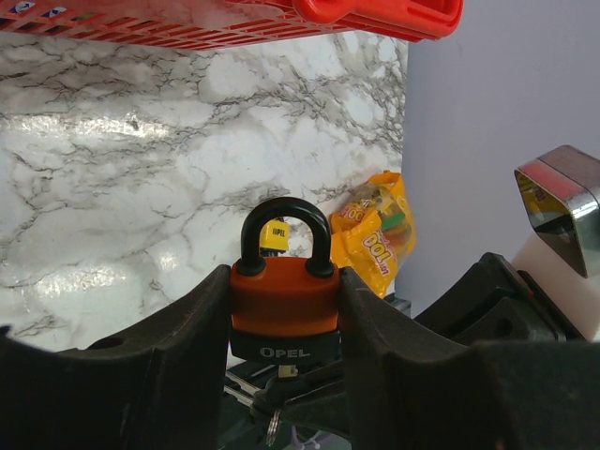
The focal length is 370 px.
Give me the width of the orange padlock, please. 1.5 in
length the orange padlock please 2.4 in
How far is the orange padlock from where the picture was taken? 5.1 in
